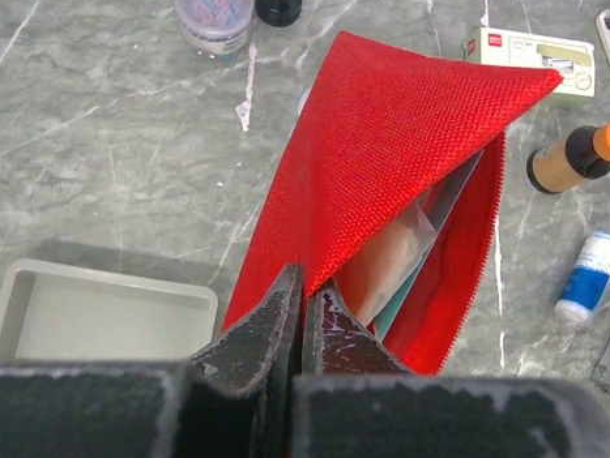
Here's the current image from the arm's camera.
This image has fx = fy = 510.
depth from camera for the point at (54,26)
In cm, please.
42.3cm
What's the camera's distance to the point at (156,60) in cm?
43.0cm
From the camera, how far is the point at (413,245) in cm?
17.9cm
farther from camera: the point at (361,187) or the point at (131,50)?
the point at (131,50)
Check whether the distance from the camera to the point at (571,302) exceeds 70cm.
nope
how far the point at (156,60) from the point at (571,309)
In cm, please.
40.6cm
